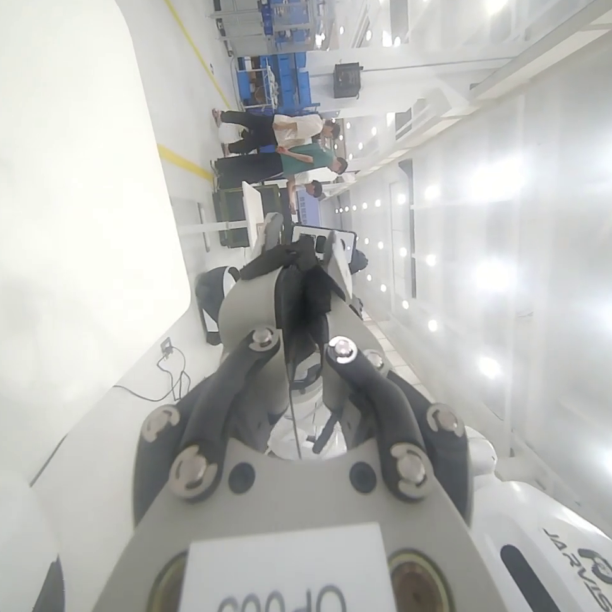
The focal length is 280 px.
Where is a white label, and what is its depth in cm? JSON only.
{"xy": [335, 570], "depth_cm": 4.5}
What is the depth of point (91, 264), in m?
0.37
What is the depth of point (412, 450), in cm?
6.4
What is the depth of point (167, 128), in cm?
224.2
